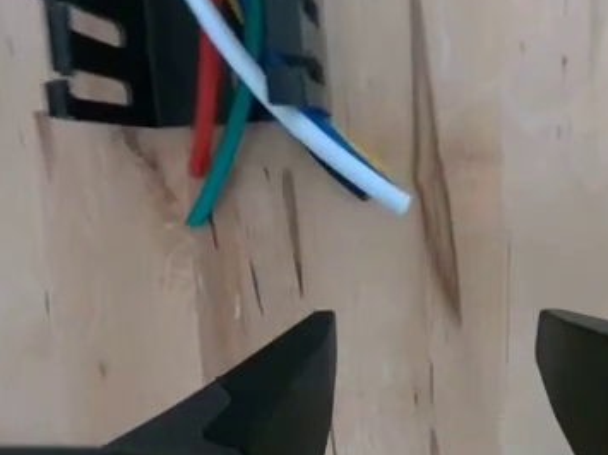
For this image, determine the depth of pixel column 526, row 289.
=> about 14.9cm
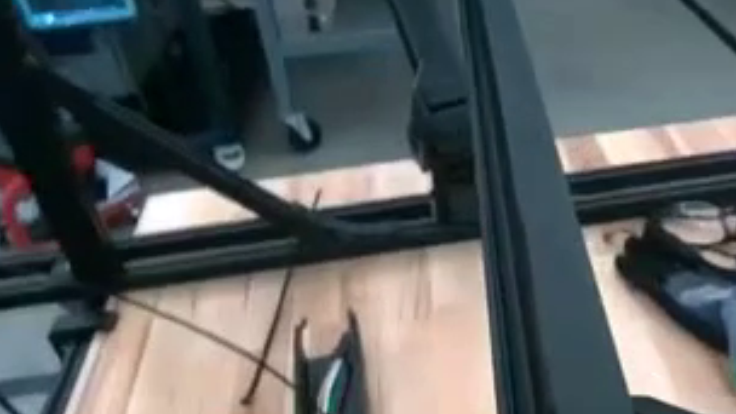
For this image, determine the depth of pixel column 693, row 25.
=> about 339.0cm
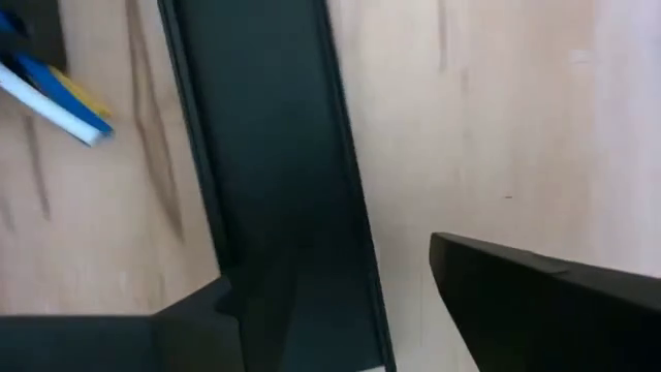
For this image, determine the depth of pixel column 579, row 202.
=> about 12.1cm
